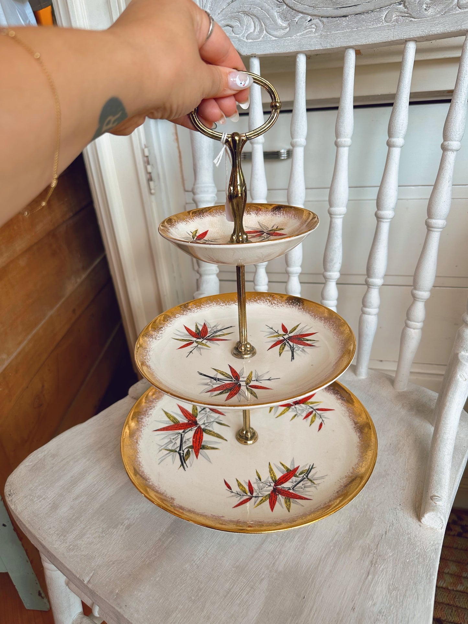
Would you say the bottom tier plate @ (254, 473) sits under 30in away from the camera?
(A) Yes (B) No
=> (A)
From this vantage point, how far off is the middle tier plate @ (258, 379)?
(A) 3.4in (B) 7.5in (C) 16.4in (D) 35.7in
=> (C)
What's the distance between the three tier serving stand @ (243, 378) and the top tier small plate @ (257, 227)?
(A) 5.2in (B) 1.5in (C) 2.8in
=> (A)
